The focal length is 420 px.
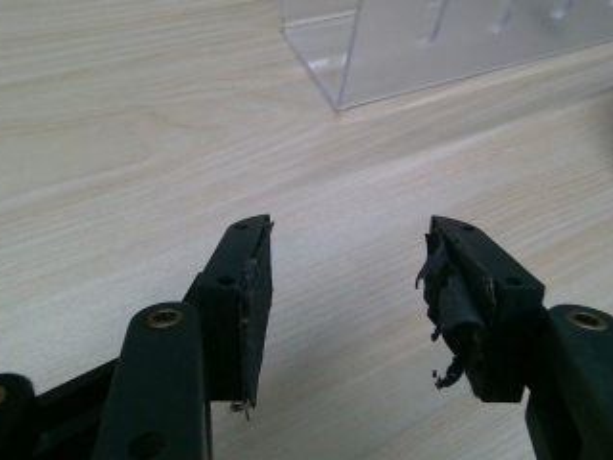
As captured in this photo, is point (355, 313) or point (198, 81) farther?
point (198, 81)

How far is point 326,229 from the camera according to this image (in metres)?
0.153

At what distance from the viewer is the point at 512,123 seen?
191 mm

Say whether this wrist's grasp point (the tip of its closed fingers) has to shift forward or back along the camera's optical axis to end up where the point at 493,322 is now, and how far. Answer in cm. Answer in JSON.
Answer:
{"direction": "back", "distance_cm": 4.1}

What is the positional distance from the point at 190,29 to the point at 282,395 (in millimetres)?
177

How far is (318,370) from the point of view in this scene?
0.127 meters

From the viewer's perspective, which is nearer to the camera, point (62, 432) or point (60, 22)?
point (62, 432)

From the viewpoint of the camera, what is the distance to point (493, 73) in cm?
20.9

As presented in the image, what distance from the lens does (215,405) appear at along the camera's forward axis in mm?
119

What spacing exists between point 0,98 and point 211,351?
0.542 ft

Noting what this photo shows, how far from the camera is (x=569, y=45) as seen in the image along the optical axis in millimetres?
218

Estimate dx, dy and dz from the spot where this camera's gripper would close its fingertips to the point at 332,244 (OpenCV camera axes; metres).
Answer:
(-0.003, -0.002, 0.037)

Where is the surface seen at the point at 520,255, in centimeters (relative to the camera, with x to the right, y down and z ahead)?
(8.0, 1.0, 15.4)

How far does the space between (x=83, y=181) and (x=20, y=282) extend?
0.042m

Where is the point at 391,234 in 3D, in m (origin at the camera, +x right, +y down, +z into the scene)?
(0.032, 0.002, 0.154)

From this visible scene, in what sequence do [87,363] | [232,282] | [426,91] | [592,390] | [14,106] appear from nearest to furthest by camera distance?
[592,390] → [232,282] → [87,363] → [14,106] → [426,91]

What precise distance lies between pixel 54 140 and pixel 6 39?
7.0cm

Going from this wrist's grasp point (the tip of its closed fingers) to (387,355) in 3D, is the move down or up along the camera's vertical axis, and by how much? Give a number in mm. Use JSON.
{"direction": "down", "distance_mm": 32}

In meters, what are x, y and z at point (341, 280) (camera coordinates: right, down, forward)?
(0.012, 0.017, 0.143)

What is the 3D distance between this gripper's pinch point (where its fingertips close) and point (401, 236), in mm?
47

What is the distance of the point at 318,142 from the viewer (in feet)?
0.574

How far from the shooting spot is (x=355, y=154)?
6.84 inches

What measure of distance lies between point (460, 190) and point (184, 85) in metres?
0.128

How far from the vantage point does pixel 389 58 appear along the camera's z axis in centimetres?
16.8

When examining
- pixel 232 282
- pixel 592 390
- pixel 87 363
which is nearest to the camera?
pixel 592 390

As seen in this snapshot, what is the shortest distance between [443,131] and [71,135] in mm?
156
